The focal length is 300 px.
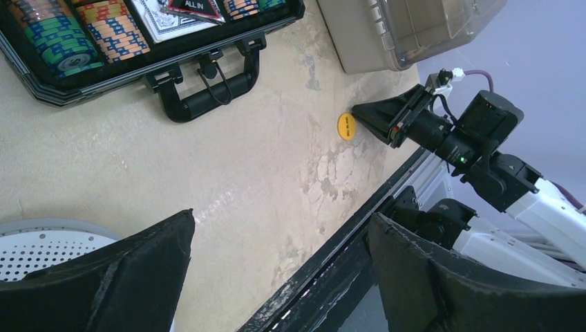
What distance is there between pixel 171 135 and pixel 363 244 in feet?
1.304

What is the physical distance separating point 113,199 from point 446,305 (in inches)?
12.58

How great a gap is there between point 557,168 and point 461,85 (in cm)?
27.0

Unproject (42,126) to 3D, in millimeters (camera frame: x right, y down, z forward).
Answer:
(-229, -37, 263)

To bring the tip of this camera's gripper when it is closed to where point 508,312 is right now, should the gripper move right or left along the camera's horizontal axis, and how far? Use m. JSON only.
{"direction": "right", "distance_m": 0.045}

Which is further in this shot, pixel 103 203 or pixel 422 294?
pixel 103 203

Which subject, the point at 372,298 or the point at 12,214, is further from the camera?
the point at 372,298

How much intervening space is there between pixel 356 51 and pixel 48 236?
451 millimetres

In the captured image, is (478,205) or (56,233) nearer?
(56,233)

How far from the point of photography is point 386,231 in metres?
0.120

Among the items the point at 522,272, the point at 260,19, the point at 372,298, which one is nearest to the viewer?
the point at 260,19

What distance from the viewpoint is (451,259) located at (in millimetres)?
89

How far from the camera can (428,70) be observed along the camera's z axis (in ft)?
2.330

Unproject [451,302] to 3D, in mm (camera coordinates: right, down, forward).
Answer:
(37, 32, 71)

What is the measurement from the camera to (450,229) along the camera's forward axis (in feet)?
1.656

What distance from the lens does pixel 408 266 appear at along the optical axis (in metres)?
0.096

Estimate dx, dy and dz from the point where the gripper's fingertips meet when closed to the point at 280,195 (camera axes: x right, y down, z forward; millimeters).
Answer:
(-18, 16, 294)

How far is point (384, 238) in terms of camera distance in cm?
12.0

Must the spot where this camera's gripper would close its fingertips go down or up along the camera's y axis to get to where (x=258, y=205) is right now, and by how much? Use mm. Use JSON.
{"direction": "down", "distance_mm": 28}

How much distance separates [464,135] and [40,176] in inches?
20.40

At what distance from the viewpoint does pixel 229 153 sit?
0.386m

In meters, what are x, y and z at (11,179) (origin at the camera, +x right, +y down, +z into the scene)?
(-0.244, 0.009, 0.250)

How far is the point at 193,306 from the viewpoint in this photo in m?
0.357

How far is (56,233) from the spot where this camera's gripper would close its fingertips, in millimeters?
188

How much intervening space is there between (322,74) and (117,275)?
18.24 inches

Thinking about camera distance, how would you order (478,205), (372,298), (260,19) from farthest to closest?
1. (478,205)
2. (372,298)
3. (260,19)

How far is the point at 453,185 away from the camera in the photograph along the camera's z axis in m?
0.822
